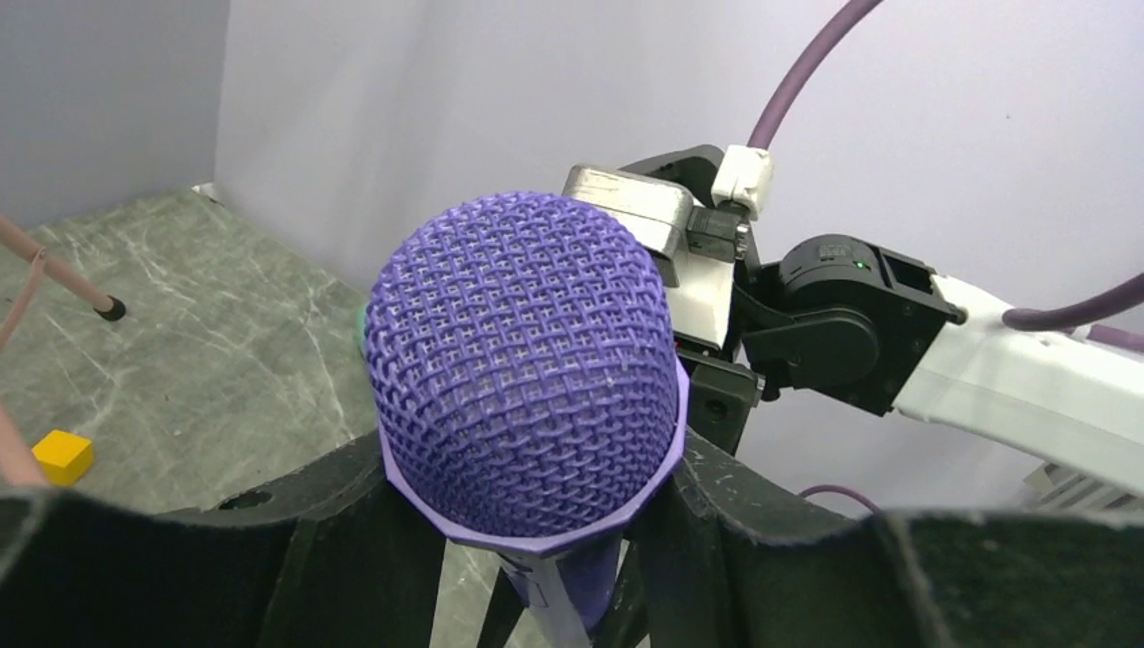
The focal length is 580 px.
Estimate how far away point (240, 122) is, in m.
0.69
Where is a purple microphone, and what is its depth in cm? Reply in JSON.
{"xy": [530, 378], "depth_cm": 7.2}
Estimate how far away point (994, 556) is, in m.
0.03
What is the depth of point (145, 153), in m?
0.63
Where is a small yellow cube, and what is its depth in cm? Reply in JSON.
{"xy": [65, 452], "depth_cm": 39.6}
